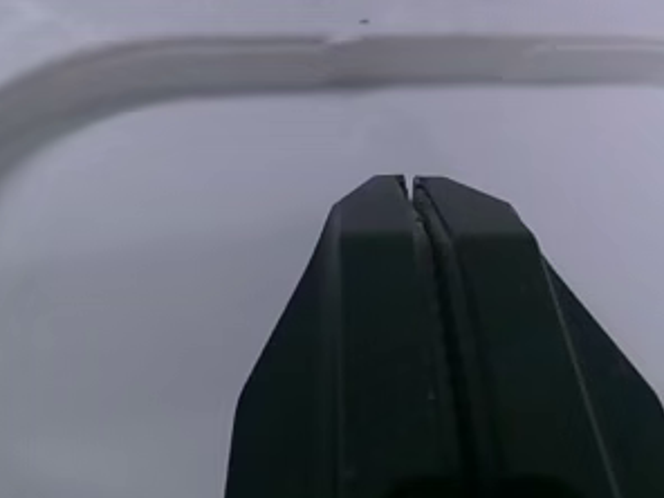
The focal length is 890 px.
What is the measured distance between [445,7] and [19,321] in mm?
66

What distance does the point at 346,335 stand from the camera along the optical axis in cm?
6.8

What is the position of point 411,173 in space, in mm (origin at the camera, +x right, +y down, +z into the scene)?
(10, -9, 110)

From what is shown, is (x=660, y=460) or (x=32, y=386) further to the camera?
(x=32, y=386)

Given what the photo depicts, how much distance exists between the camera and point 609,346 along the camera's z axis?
7.1cm

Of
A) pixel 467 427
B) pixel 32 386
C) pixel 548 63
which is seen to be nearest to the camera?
pixel 467 427

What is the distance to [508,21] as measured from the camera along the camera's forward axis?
0.390 feet

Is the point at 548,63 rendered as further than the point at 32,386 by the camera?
Yes

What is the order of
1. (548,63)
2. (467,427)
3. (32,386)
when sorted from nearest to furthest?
(467,427)
(32,386)
(548,63)

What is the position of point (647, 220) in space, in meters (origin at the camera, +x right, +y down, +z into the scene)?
(0.043, -0.004, 0.121)

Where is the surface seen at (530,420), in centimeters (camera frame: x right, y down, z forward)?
(1.4, 1.2, 6.3)

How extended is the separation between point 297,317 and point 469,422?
1.9cm

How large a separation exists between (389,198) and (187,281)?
23 mm

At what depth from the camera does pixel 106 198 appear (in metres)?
0.095

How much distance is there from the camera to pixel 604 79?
0.128 meters

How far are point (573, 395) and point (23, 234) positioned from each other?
5.7 cm

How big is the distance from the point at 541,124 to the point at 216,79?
0.149 feet

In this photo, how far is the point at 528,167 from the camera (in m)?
0.116

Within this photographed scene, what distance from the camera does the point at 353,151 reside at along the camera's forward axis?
0.354ft

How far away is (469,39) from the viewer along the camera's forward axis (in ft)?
0.377

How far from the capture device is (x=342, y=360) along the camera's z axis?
0.066 meters

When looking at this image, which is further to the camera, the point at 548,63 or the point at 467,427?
the point at 548,63

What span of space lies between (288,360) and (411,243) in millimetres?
16
